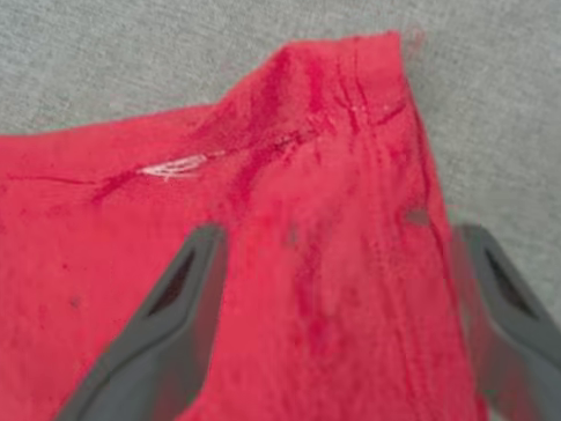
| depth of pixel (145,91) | 7.4in |
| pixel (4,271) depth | 7.0in |
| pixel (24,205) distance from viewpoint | 7.2in |
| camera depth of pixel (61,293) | 7.0in |
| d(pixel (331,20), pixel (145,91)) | 2.5in |
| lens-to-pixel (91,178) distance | 7.1in |
